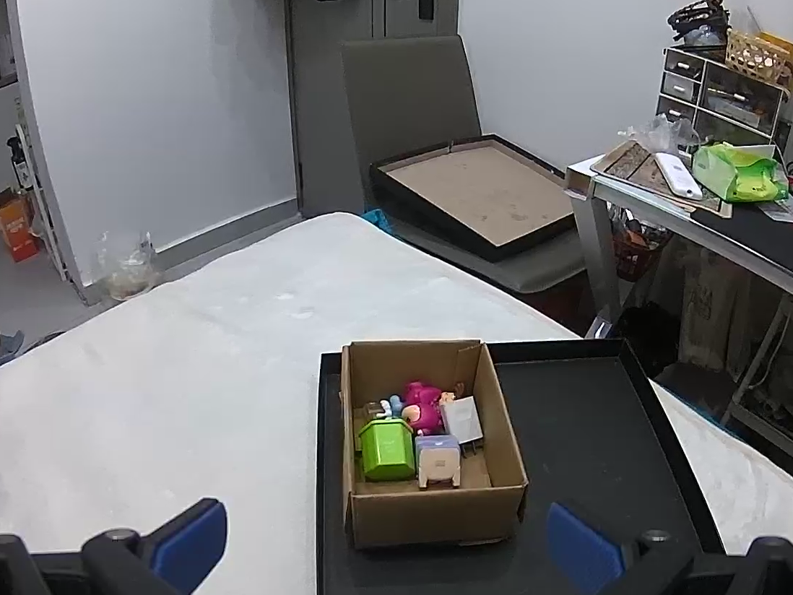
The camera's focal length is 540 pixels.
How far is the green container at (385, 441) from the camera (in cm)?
52.3
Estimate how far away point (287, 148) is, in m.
1.779
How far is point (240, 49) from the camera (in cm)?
145.0
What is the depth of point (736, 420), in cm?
87.6
